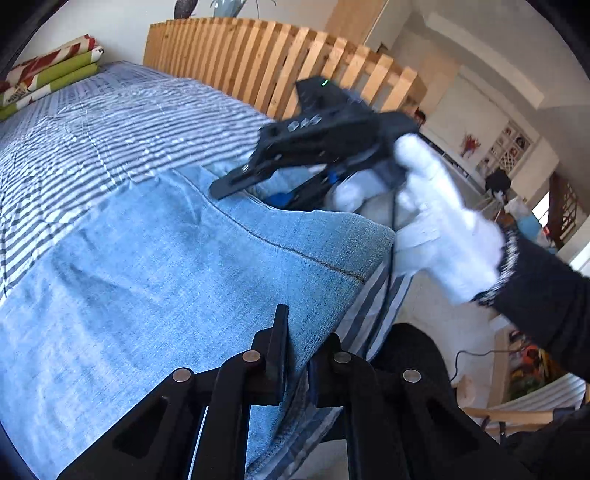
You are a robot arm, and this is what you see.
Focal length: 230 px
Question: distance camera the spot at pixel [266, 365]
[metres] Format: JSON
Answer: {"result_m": 0.080}

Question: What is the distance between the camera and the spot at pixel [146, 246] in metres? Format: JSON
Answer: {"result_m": 0.215}

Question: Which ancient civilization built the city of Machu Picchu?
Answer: The Inca built Machu Picchu.

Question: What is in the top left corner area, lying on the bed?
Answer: It is a stack of folded striped cloths in green, red and cream.

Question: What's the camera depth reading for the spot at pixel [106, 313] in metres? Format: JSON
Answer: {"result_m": 0.157}

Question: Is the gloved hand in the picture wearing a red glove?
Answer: No, the glove is white.

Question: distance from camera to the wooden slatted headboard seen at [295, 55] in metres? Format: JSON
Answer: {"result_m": 0.455}

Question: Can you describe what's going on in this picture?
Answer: A black gripper and a white-gloved hand with a black device are handling light blue denim on a bed with a striped cover, with more of a room visible behind.

